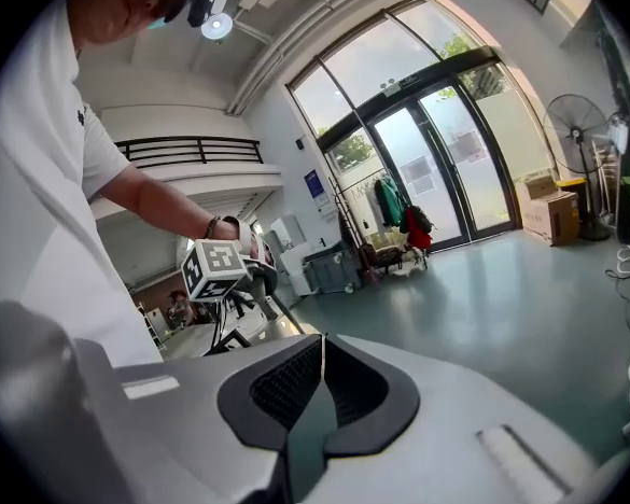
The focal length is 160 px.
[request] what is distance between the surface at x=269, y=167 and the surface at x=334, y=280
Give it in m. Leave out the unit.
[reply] 2.450
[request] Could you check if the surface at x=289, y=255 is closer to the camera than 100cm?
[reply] nope
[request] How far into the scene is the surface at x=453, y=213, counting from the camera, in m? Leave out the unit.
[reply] 1.884
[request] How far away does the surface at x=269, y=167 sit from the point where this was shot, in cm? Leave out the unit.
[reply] 294.1
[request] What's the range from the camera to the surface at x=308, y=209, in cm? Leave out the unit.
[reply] 303.9
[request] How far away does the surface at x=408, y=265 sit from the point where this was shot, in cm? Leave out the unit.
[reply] 231.1
